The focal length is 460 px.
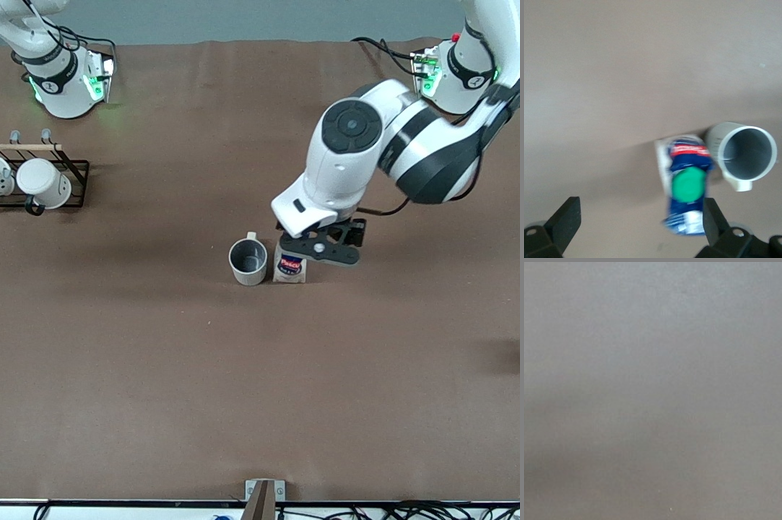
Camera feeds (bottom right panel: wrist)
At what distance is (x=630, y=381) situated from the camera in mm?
600

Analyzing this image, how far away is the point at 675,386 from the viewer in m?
0.608

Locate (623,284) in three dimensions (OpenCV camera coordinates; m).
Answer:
(-0.039, -0.135, 0.583)

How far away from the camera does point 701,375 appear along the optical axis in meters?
0.610

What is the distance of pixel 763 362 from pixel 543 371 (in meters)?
0.286

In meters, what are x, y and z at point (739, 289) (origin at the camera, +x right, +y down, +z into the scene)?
(0.109, -0.128, 0.600)

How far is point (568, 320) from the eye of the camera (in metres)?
0.581

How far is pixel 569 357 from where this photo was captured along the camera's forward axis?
58.8 centimetres

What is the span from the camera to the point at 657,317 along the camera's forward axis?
0.593 meters

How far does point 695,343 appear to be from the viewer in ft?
1.979

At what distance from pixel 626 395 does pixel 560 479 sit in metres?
0.144

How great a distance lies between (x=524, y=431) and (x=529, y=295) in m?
0.176

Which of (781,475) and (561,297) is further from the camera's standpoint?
(781,475)

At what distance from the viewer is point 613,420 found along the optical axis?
0.605m

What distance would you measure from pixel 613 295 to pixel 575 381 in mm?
120

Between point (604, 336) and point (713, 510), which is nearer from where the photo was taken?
point (604, 336)

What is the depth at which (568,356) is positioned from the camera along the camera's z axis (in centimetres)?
58.7

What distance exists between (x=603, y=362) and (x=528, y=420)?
0.410ft

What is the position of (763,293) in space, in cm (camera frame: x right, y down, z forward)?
(13.9, -12.4, 60.4)

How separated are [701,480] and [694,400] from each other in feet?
0.359

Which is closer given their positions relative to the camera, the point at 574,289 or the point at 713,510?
the point at 574,289
